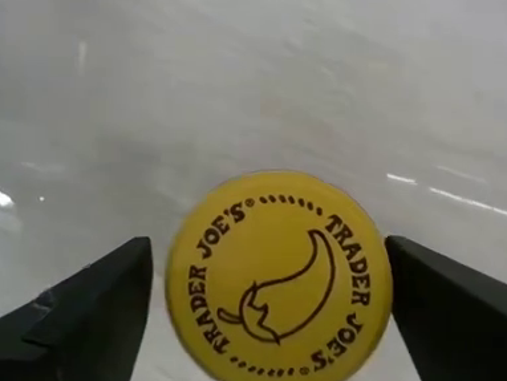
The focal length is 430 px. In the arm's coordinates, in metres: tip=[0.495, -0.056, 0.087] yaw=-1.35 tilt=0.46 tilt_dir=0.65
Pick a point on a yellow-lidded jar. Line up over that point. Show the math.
Yellow-lidded jar: pixel (276, 286)
Spot straight below the gripper: (277, 261)
Error right in the image ≈ 0.001 m
Error up in the image ≈ -0.003 m
Image right, in the arm's axes = (cos(yaw), sin(yaw)) = (cos(-1.35), sin(-1.35)) = (0.219, -0.976)
Image up, in the arm's axes = (-sin(yaw), cos(yaw)) = (0.976, 0.219)
Move = error right · image right + error up · image up = 0.001 · (0.219, -0.976) + (-0.003) · (0.976, 0.219) = (-0.003, -0.002) m
Target = tip + move = (0.495, -0.056) + (-0.003, -0.002) = (0.492, -0.058) m
Length of the move = √((-0.003)² + (-0.002)²) = 0.004 m
Lined up to begin with (within 0.02 m)? 0.004 < 0.02, so yes
